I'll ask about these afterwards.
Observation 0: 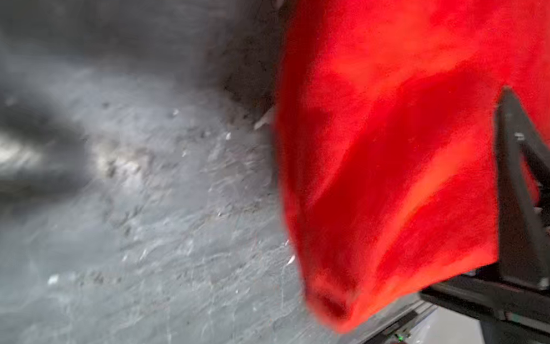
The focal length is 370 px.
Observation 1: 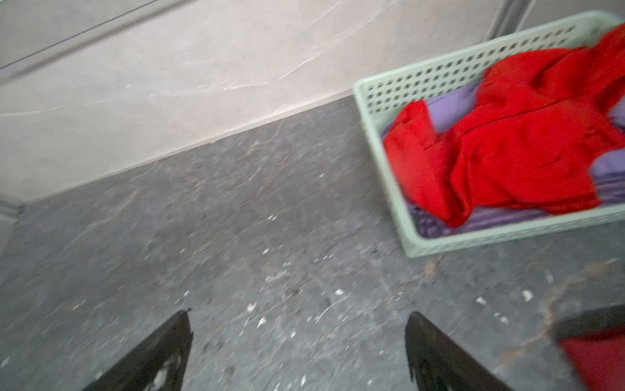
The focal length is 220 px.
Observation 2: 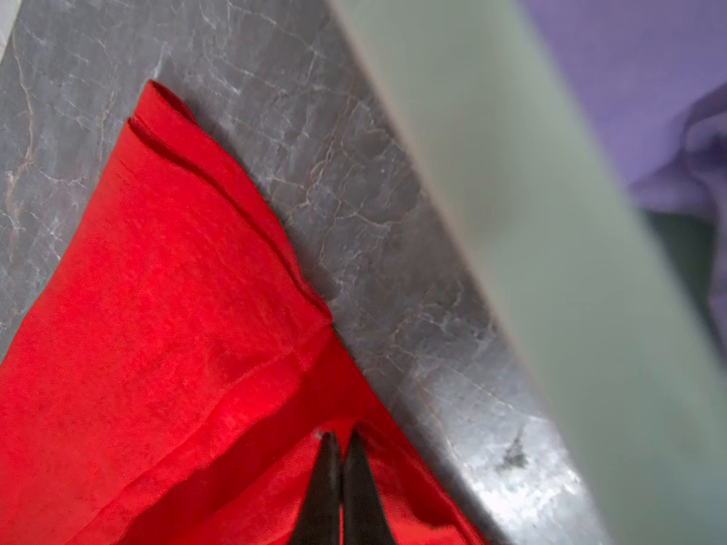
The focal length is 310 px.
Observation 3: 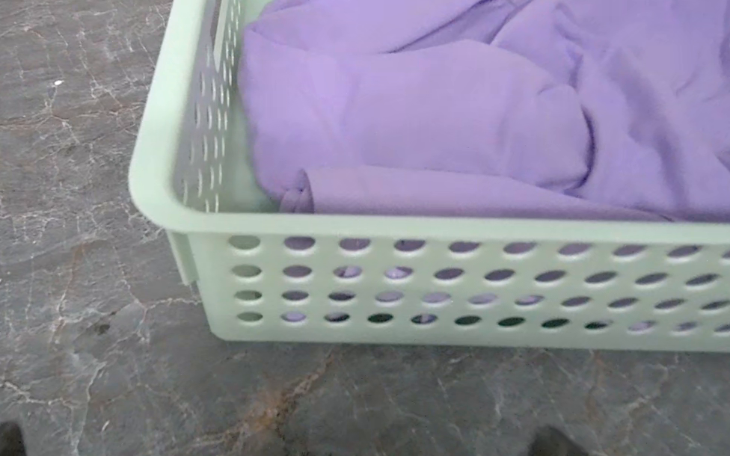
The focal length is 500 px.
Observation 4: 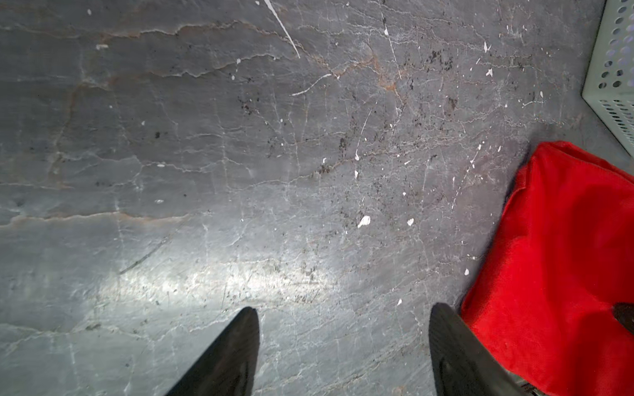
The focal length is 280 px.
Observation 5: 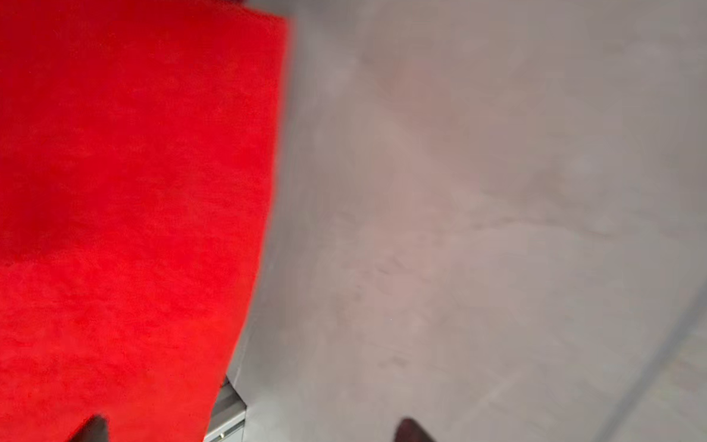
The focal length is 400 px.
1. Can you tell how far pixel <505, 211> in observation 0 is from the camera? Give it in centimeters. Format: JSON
{"answer_cm": 14.1}
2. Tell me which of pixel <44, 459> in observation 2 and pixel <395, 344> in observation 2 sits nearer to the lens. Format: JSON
{"answer": "pixel <395, 344> in observation 2"}
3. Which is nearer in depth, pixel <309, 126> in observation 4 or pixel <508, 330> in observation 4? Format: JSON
{"answer": "pixel <309, 126> in observation 4"}
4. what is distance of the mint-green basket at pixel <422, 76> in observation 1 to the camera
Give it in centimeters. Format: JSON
{"answer_cm": 33.9}
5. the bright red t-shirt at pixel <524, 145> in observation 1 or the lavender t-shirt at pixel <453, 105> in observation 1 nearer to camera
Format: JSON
{"answer": "bright red t-shirt"}
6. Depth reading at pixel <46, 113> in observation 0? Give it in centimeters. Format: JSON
{"answer_cm": 8.6}
